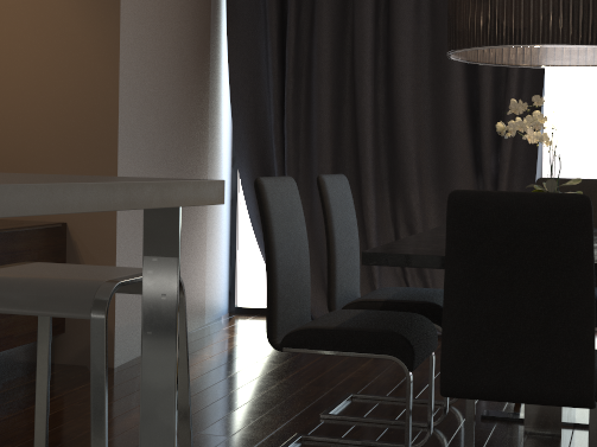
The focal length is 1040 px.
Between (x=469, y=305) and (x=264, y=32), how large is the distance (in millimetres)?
4116

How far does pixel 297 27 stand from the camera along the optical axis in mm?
6396

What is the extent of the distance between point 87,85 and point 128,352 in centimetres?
132

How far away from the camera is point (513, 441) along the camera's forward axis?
152 inches

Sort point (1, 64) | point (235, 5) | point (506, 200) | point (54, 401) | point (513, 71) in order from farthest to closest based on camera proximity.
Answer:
point (235, 5) > point (513, 71) > point (1, 64) > point (54, 401) > point (506, 200)

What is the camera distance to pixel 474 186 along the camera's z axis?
6.28 m

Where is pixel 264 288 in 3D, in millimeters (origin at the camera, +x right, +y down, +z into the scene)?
(-219, 423, 6846)

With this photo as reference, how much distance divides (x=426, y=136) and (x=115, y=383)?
8.38 feet

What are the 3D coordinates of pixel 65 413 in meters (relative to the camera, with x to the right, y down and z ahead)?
(-0.91, 0.75, 4.23)

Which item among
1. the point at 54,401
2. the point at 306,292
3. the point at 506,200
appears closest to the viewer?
the point at 506,200

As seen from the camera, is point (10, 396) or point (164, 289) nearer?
point (164, 289)

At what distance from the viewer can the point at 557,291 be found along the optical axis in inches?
104

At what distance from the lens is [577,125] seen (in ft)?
20.3

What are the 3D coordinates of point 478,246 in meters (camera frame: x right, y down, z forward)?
(0.47, 0.06, 2.69)

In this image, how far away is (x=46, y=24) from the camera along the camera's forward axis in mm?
5104

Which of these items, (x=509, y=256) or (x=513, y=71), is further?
(x=513, y=71)

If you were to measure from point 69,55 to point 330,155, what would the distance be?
6.00 ft

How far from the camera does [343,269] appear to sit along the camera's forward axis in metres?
4.22

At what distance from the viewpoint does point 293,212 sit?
3.68m

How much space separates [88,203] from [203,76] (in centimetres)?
481

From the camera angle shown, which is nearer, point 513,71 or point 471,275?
point 471,275

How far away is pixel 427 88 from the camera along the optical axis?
248 inches

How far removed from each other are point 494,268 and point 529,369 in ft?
0.92
